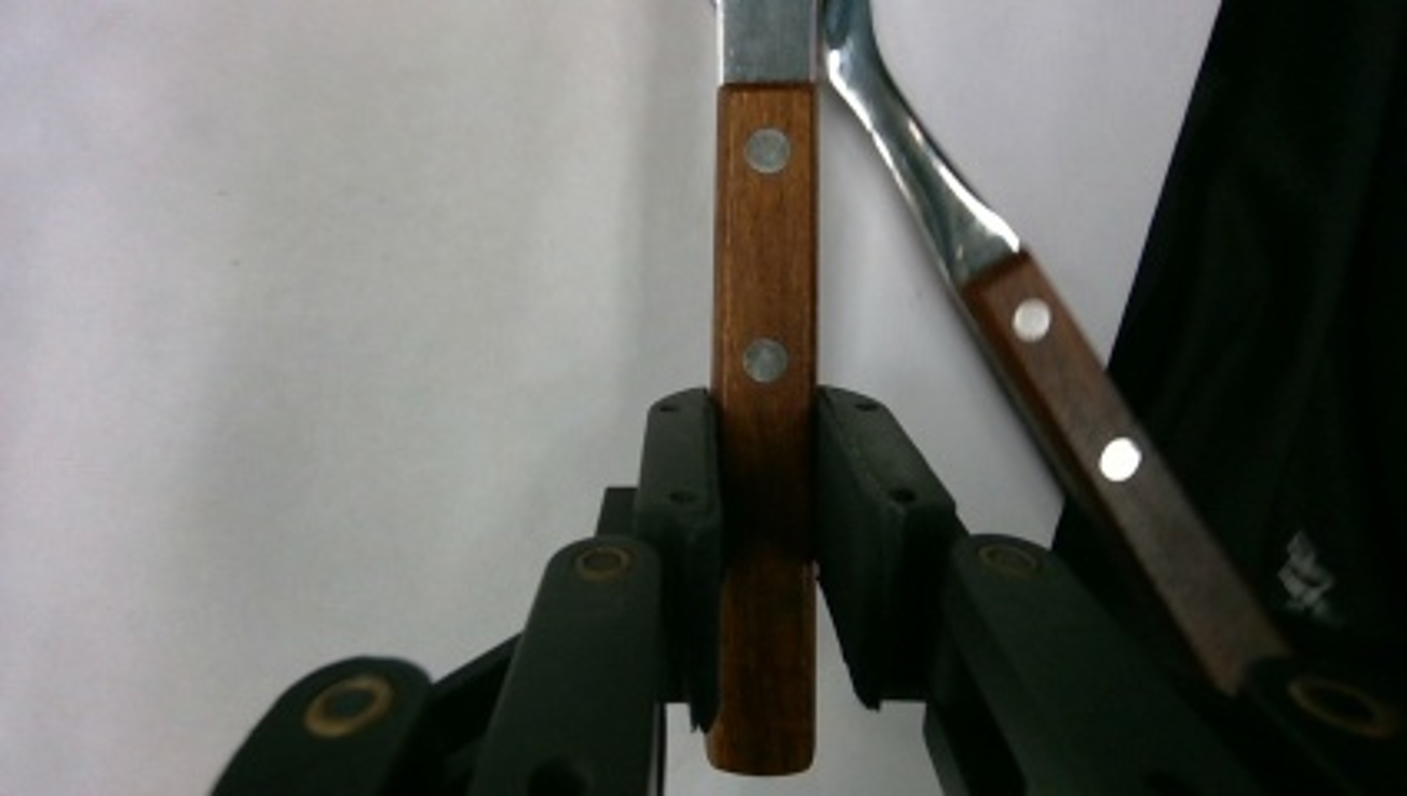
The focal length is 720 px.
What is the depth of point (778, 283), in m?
0.09
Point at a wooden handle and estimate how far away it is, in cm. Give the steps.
Pixel: (764, 243)
Endpoints: (722, 430), (812, 431)
Apparent span = √((812 - 722)² + (431 - 430)²) = 90 px
Physical span ≈ 1.1 cm
Distance from the camera = focal length · physical span / apparent span = 720 · 1.1 / 90 = 8.8 cm
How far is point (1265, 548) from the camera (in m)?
0.20
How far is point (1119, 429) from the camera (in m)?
0.11
